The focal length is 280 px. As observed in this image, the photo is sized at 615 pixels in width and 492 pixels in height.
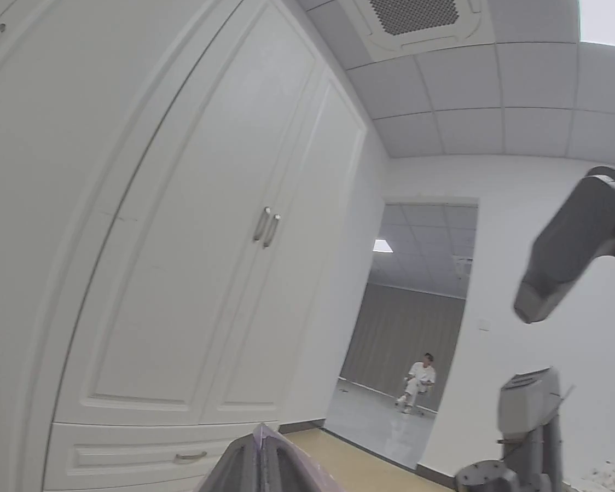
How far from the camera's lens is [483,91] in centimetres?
194.0

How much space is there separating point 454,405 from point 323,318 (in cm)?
124.2

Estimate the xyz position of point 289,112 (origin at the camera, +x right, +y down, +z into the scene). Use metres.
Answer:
(-0.047, -0.428, 0.886)

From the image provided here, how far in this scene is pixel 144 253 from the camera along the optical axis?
1.746ft

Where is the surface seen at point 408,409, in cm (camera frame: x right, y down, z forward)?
(191.7, 282.3, 447.6)

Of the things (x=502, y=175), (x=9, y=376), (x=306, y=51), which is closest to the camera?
(x=9, y=376)

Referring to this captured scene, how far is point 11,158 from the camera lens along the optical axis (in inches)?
12.37

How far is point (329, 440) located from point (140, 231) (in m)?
2.34

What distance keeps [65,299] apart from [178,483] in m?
0.63

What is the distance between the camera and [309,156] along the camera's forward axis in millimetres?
985

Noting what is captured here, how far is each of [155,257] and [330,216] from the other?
0.71 m

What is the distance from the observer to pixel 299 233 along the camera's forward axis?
0.96 meters

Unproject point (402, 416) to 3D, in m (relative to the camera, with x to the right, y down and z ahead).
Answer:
(1.717, 2.801, 4.235)

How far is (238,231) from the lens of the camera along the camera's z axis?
2.446ft

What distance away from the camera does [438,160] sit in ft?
9.11

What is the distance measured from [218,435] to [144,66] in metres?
0.99

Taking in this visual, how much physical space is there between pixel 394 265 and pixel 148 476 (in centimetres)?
543.4

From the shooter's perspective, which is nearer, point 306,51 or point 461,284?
point 306,51

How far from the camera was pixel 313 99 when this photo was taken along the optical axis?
98.5 centimetres

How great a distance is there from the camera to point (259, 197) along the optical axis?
80.0cm

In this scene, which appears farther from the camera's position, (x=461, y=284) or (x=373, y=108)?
(x=461, y=284)

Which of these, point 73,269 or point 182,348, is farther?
point 182,348

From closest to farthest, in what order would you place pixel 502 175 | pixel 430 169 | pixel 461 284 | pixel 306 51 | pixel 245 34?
pixel 245 34 < pixel 306 51 < pixel 502 175 < pixel 430 169 < pixel 461 284
